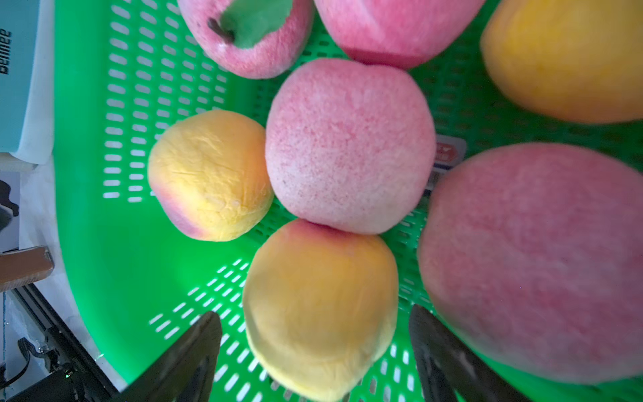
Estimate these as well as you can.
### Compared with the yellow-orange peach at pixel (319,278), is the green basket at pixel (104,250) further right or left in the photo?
Left

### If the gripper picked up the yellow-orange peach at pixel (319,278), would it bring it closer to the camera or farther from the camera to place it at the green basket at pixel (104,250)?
Farther

